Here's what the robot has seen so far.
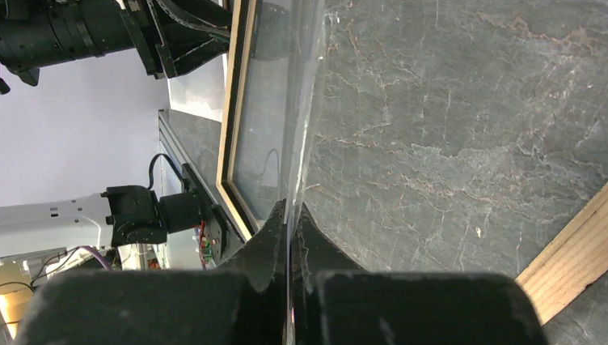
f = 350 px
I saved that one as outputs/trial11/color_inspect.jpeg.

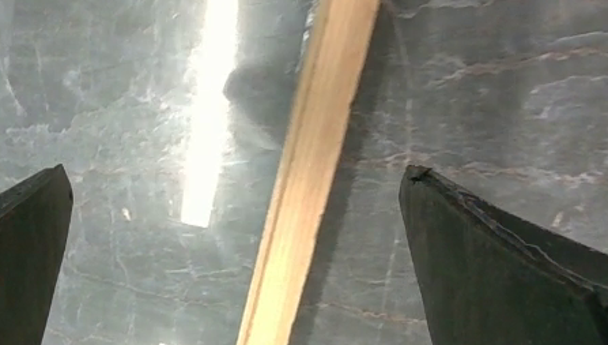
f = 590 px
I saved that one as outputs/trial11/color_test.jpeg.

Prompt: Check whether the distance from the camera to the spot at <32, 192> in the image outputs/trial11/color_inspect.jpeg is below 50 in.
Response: yes

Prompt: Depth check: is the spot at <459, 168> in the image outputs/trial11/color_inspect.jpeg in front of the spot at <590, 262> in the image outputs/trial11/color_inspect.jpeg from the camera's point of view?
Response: no

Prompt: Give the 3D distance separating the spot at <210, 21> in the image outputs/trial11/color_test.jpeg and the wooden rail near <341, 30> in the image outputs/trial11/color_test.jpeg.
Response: That's roughly 2 in.

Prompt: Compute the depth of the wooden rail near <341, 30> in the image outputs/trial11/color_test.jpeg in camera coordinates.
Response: 7 in, roughly.

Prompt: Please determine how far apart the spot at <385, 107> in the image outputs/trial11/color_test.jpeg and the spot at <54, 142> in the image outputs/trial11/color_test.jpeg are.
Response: Estimated: 5 in.

